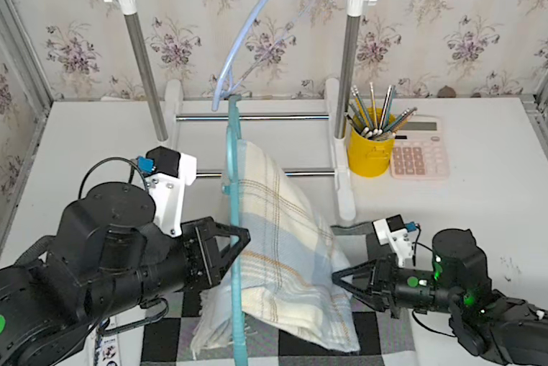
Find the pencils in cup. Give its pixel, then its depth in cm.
(371, 121), 106.5 cm
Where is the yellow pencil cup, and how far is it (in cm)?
(366, 157), 103.7 cm
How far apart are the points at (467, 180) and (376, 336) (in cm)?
40.3
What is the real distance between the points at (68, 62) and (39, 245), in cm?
84.4
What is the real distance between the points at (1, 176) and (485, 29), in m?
1.073
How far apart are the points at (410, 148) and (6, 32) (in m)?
0.872
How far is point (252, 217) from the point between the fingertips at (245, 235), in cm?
9.5
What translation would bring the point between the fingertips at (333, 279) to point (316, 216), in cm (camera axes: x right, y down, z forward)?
-2.7, -9.7, 0.0
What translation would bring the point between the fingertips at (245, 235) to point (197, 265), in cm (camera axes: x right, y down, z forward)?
-4.0, 1.3, -9.7
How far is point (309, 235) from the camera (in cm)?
77.5
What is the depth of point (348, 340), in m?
0.722
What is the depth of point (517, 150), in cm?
114.2
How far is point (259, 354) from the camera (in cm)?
85.7
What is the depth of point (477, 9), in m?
1.113
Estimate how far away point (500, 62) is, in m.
1.210
